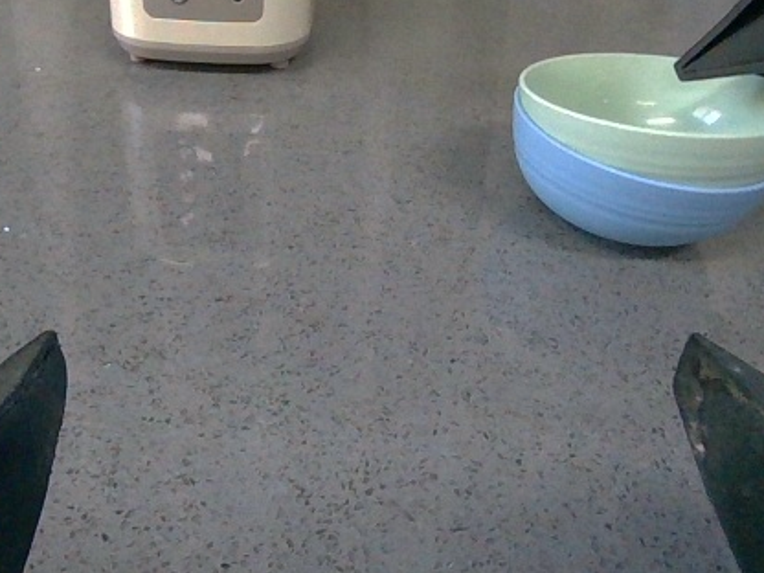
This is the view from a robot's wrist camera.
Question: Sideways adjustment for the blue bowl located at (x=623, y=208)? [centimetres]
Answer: Right: 14.6 cm.

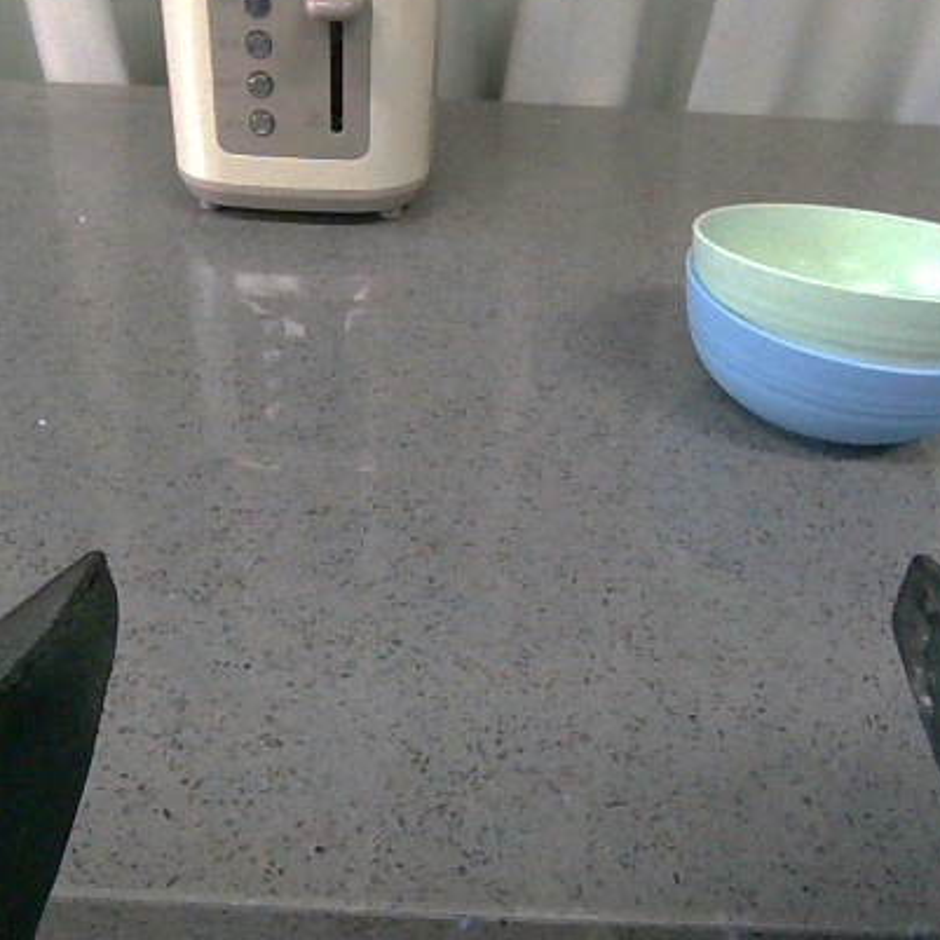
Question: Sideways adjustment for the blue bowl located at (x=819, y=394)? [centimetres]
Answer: Right: 14.3 cm.

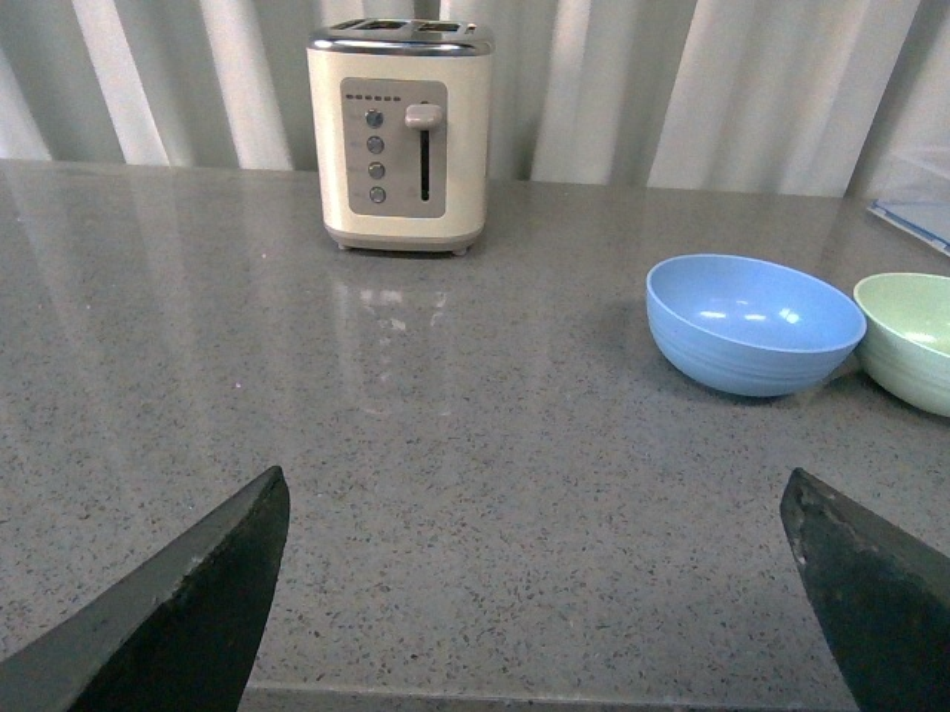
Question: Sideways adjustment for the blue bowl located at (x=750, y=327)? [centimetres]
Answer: Right: 19.3 cm.

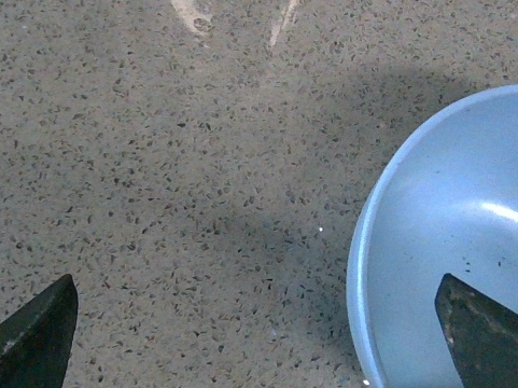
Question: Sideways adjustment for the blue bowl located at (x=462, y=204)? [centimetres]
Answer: Right: 9.5 cm.

